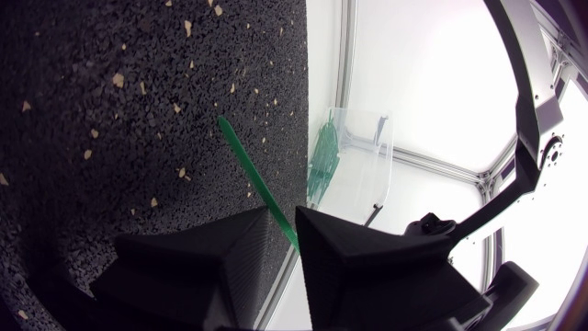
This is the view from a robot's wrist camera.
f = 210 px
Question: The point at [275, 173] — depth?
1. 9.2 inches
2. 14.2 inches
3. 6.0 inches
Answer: 1

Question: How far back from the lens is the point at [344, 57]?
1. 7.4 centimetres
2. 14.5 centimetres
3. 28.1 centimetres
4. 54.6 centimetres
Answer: 4

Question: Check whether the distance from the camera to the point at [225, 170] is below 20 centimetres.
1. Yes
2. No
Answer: 1

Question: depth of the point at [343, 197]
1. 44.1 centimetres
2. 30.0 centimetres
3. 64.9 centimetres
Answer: 1

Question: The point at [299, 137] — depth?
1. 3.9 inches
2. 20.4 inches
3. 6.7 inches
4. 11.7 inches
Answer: 4

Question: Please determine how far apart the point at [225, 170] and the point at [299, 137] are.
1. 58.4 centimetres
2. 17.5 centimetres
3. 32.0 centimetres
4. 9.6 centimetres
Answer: 2

